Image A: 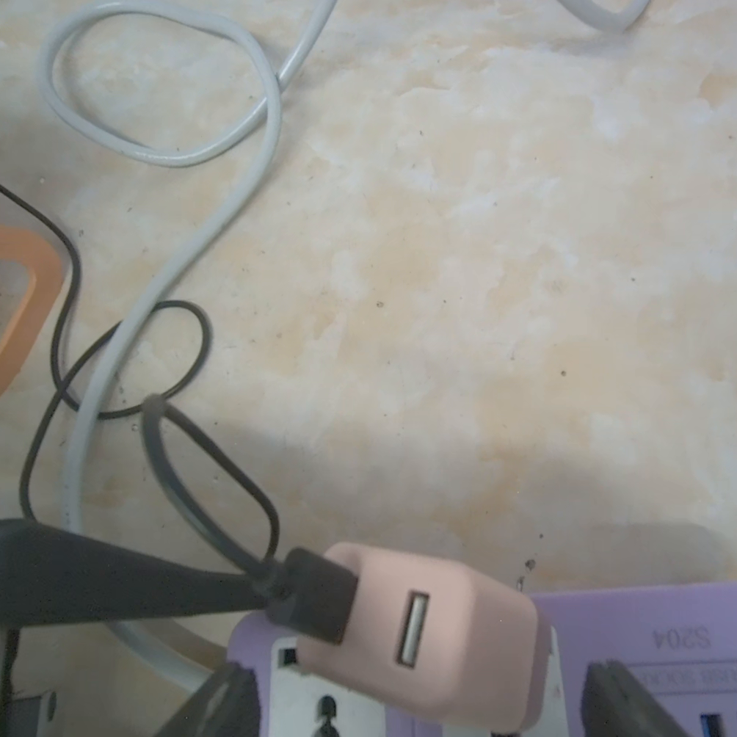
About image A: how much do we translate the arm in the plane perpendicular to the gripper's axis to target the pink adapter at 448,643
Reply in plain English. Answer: It needs 0.5 centimetres to the right and 0.5 centimetres up.
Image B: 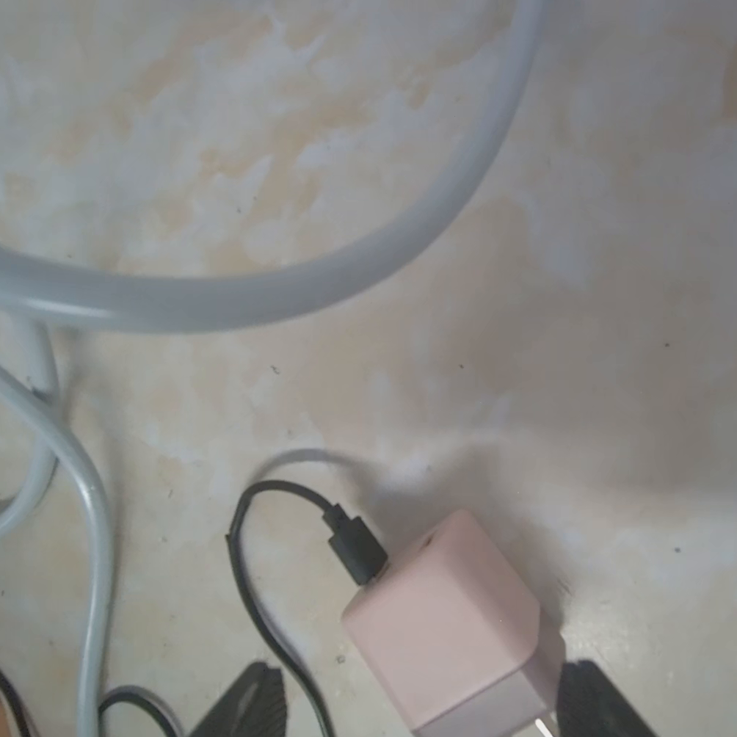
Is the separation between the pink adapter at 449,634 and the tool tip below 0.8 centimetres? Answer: no
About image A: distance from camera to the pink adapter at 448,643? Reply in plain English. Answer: 9.3 centimetres or so.
